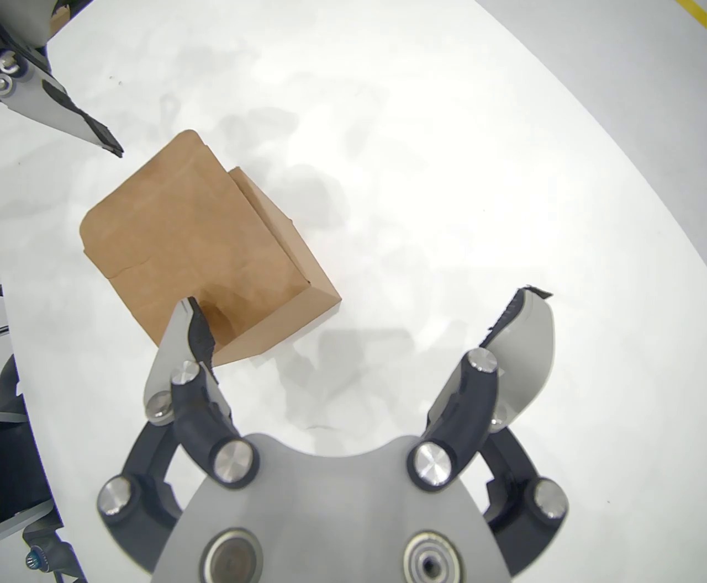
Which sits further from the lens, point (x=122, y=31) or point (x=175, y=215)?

point (x=122, y=31)

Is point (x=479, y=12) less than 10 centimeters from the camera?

No

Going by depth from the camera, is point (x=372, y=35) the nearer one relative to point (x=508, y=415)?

No

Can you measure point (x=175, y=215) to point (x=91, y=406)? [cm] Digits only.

25.0

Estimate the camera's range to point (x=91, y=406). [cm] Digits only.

24.4

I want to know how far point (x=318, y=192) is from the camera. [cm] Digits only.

22.5

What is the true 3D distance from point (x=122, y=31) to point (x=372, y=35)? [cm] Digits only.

32.6

